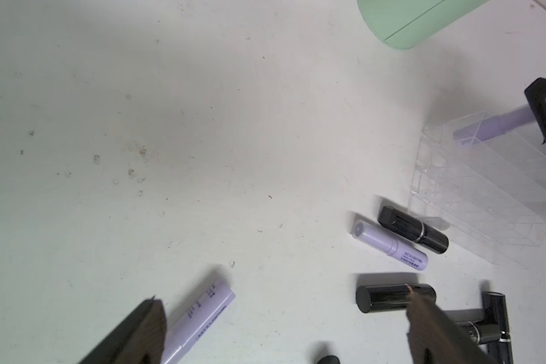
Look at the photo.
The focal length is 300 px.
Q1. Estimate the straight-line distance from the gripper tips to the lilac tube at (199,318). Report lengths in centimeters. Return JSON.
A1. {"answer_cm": 12.4}

